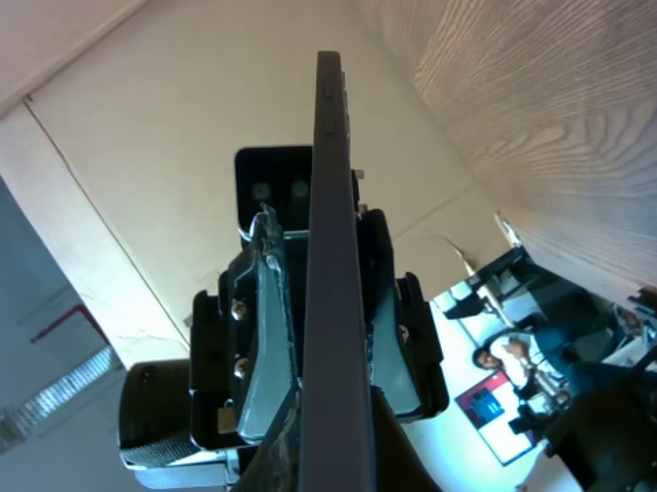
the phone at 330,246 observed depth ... 85 mm
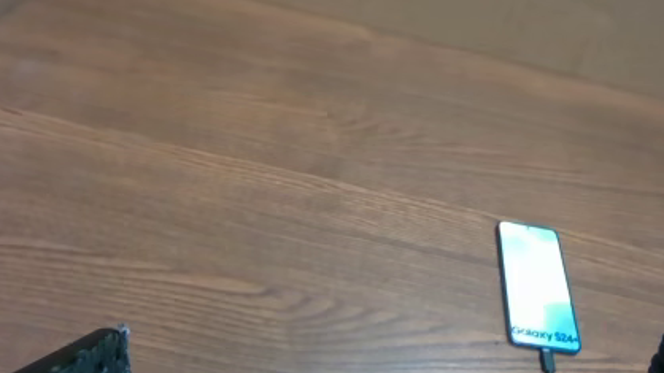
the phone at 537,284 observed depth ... 547 mm
